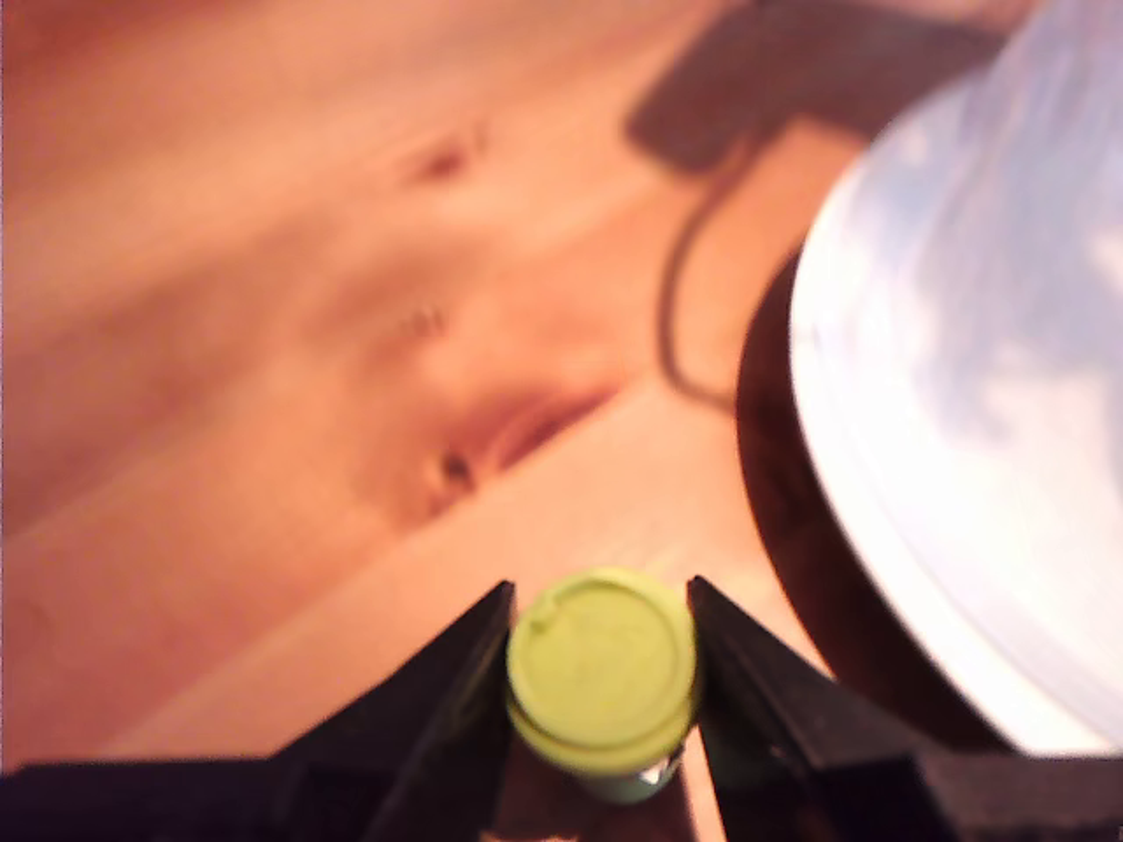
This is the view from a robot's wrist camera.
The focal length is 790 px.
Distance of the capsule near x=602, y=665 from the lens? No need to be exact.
4 in
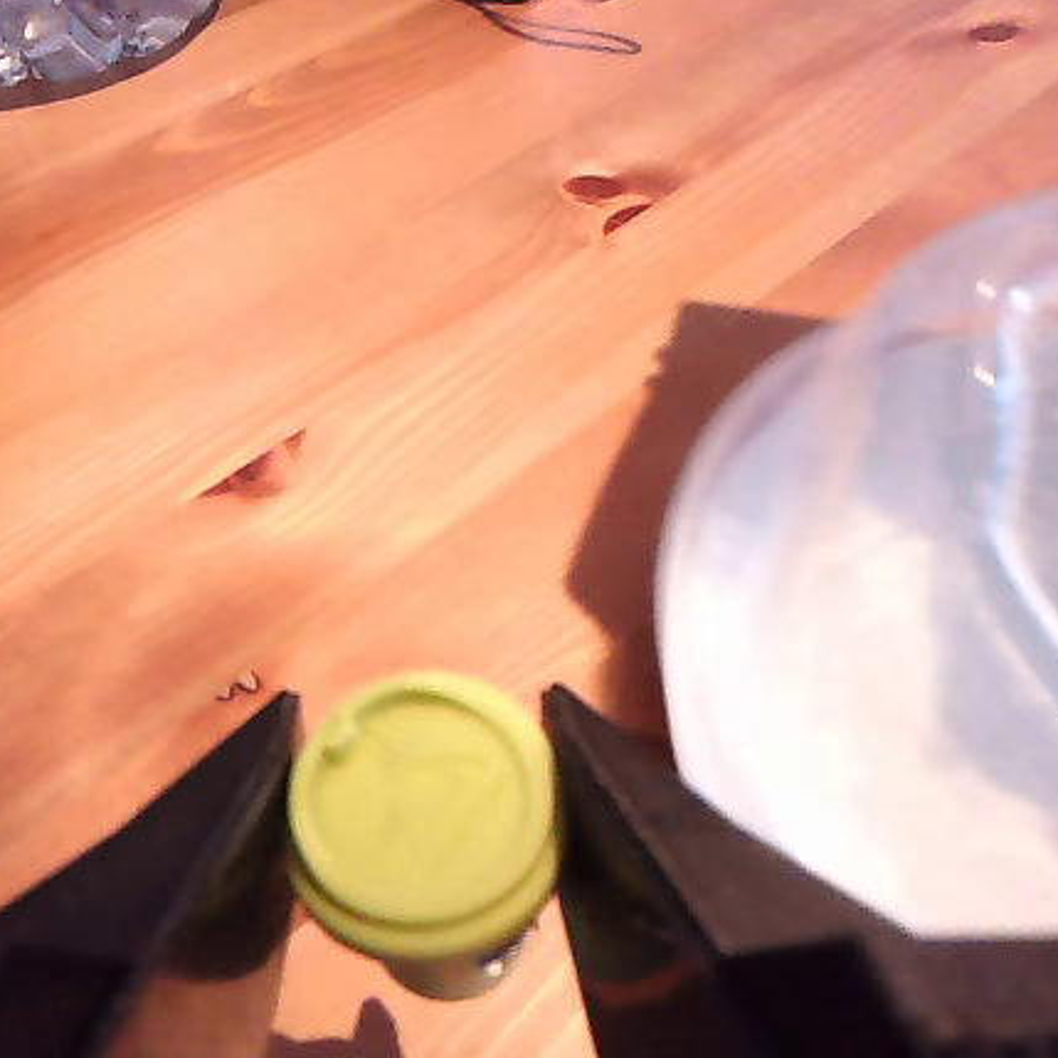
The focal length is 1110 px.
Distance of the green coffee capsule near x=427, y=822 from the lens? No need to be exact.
4 in
